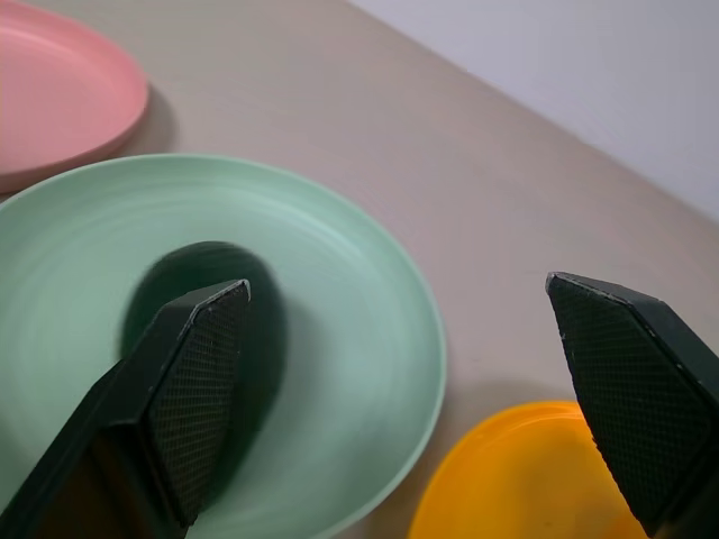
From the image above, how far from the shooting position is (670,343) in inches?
2.62

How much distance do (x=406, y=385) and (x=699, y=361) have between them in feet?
0.441

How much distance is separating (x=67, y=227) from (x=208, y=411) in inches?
5.99

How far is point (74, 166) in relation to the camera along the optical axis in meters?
0.202

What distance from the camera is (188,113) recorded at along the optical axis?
290 mm

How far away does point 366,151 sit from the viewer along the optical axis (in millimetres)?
331

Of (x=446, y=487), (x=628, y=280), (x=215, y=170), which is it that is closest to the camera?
(x=446, y=487)

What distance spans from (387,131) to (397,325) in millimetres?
208

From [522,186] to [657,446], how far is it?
34.5 cm

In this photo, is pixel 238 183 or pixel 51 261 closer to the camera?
pixel 51 261

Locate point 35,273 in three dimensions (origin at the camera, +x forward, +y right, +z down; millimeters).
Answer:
(172, -125, 2)

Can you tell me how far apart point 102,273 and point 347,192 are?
152 mm

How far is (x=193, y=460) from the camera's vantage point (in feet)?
0.229

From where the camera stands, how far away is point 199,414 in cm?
7.2

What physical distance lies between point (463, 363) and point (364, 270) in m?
0.068

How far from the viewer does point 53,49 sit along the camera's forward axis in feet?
0.918

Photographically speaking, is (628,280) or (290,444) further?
(628,280)

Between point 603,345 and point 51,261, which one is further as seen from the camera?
point 51,261

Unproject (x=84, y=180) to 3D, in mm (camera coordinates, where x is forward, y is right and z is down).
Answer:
(192, -118, -39)

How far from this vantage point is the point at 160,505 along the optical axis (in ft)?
0.206

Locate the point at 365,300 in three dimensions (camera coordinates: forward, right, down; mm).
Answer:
(221, 6, 16)

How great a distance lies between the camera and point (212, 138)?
280 millimetres

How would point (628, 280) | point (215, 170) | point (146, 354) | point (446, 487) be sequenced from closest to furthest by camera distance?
1. point (146, 354)
2. point (446, 487)
3. point (215, 170)
4. point (628, 280)
